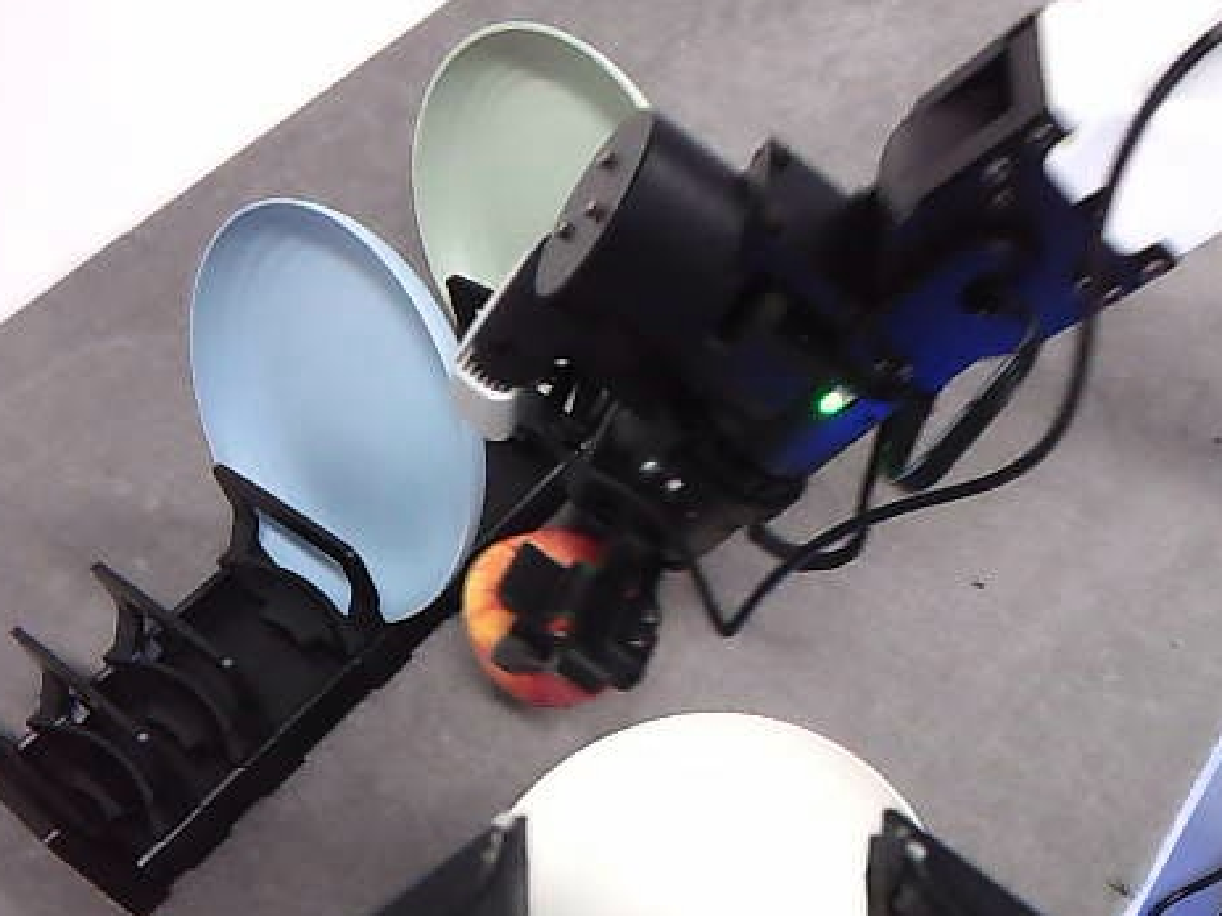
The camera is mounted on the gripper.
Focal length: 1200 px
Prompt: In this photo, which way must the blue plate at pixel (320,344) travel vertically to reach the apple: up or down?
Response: down

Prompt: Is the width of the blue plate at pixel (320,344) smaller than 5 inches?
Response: nope

